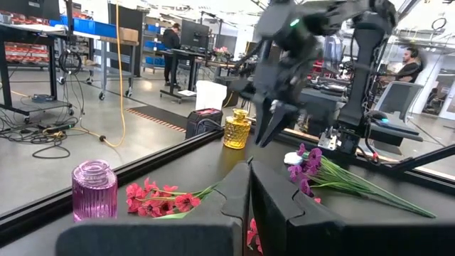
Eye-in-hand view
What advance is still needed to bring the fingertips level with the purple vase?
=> About 137 millimeters along the axis.
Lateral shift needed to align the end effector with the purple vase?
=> Estimate: 175 millimeters left.
